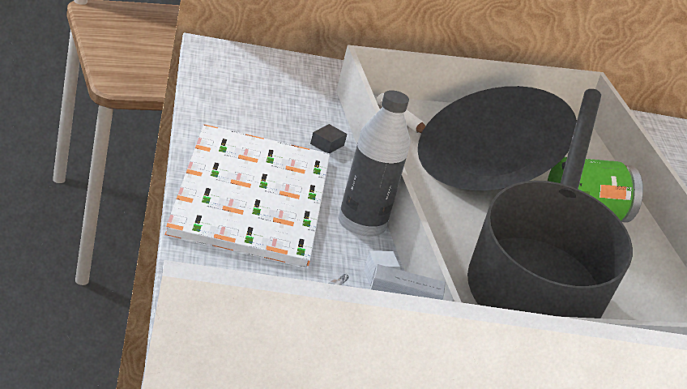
What's the spatial distance between the pot located at <552, 241> and the block located at <328, 138> (feet)?
=> 1.1
In this image, which is closer: the surface at <440, 150> or the bottle located at <377, 168>?
=> bottle located at <377, 168>
Which is farther away in this picture, the surface at <398, 271> or the block located at <328, 138>?
=> block located at <328, 138>
From the camera, how far is the surface at <161, 133> (feet)?
=> 6.9
Work out how far the bottle located at <377, 168> is from the surface at <440, 150>. Give it in feet.
=> 0.9
